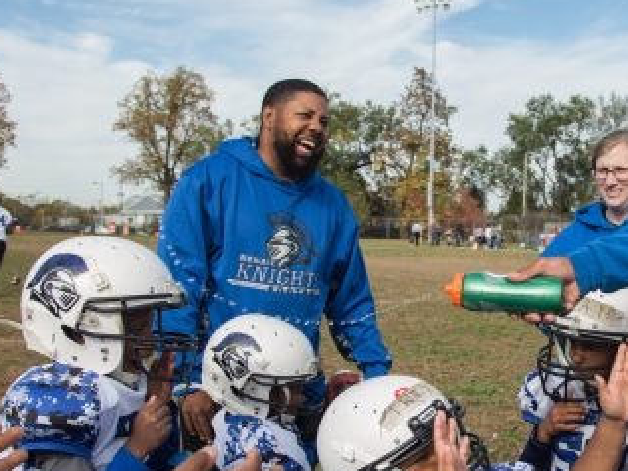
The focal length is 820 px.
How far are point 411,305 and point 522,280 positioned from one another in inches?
644

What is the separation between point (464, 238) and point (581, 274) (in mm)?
71381

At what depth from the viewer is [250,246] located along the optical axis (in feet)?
15.4

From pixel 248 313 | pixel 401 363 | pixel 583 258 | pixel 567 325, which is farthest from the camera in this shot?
pixel 401 363

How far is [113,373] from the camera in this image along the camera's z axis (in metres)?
3.79

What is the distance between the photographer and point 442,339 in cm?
1416

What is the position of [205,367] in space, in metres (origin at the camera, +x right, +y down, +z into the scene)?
(-0.53, 0.66, 4.19)

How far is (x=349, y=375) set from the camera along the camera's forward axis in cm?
447

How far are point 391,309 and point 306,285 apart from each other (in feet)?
45.2

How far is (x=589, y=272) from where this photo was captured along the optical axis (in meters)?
3.07

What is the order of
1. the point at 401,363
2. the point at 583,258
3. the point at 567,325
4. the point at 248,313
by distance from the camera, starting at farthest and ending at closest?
1. the point at 401,363
2. the point at 248,313
3. the point at 567,325
4. the point at 583,258

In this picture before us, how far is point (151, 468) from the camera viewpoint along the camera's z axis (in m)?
3.97

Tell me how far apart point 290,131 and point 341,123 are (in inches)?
2857

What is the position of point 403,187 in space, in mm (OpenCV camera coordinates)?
(7818, -4212, 71519)

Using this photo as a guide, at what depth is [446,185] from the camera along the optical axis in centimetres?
7009

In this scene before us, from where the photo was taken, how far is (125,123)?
70.8 metres

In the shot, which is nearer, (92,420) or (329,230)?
(92,420)

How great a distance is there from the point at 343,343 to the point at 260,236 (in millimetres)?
924

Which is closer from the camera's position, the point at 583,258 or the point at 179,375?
the point at 583,258

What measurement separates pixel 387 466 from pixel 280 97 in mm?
2783

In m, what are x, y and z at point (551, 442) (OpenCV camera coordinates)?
(1.17, 1.02, 3.85)

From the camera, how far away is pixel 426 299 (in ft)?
67.3
